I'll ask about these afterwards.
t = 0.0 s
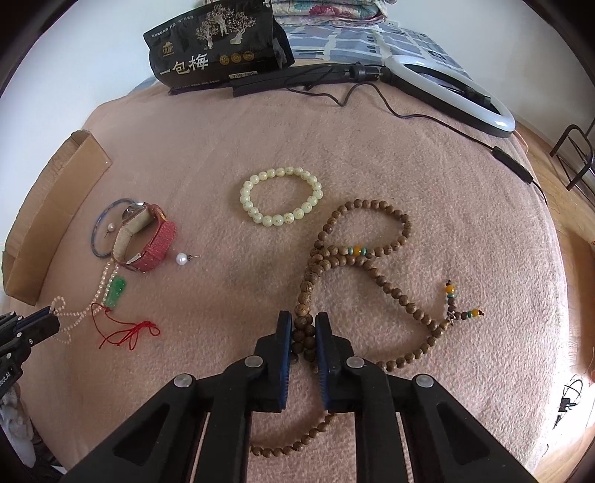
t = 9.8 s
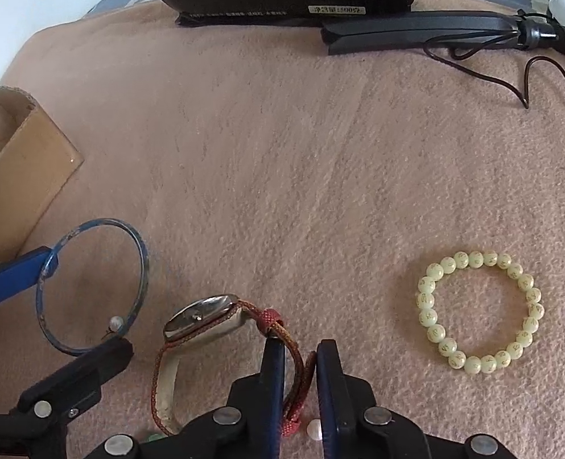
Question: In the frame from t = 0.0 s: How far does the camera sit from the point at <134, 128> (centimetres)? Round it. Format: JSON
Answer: {"value_cm": 26}

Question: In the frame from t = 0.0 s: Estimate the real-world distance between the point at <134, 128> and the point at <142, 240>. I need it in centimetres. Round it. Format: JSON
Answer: {"value_cm": 25}

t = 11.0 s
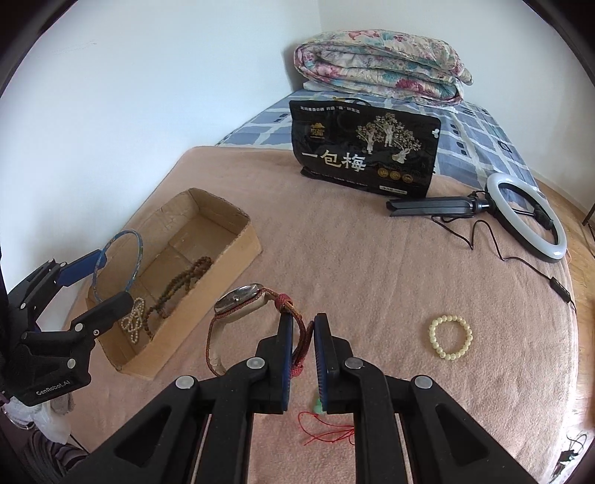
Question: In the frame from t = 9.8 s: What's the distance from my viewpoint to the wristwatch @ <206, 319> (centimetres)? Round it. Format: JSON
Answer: {"value_cm": 12}

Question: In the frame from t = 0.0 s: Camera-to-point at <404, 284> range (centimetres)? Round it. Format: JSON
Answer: {"value_cm": 14}

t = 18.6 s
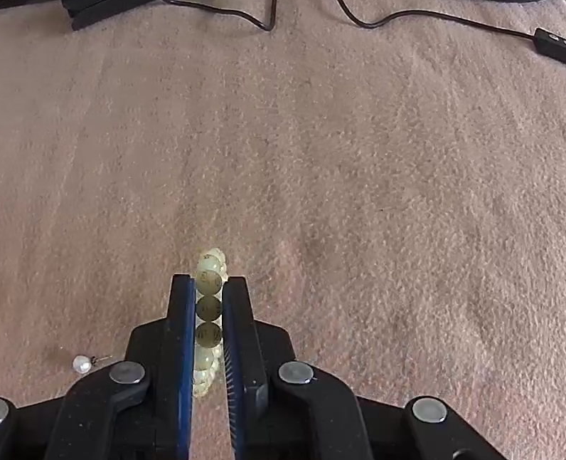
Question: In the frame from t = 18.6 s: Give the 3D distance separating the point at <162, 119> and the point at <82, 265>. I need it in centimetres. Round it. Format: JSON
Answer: {"value_cm": 10}

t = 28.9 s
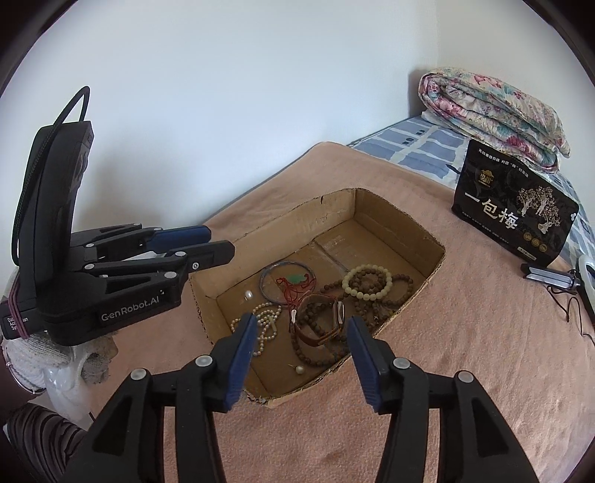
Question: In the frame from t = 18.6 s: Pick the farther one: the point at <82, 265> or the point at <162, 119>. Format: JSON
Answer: {"value": "point at <162, 119>"}

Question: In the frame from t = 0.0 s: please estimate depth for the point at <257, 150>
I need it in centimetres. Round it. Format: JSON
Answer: {"value_cm": 19}

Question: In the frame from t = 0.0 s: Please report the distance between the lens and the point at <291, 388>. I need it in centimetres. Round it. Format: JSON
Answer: {"value_cm": 12}

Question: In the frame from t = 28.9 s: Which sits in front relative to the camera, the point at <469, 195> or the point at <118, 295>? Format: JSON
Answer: {"value": "point at <118, 295>"}

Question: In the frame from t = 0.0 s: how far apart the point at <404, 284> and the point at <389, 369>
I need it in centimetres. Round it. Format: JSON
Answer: {"value_cm": 5}

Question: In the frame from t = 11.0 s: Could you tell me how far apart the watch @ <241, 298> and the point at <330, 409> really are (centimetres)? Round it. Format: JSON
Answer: {"value_cm": 7}

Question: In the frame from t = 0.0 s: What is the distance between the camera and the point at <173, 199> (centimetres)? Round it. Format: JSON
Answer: {"value_cm": 18}

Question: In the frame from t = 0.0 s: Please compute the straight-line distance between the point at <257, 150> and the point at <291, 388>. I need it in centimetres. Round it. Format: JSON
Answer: {"value_cm": 20}

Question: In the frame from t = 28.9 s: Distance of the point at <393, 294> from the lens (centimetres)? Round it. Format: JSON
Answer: {"value_cm": 26}

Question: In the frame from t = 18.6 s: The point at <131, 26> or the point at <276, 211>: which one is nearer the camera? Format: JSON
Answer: {"value": "point at <276, 211>"}

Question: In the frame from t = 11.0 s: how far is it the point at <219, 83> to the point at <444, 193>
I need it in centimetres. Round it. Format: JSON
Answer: {"value_cm": 67}

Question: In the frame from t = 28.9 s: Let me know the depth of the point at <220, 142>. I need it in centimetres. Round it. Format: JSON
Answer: {"value_cm": 35}

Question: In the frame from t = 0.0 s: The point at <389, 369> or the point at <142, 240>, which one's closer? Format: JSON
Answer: {"value": "point at <389, 369>"}

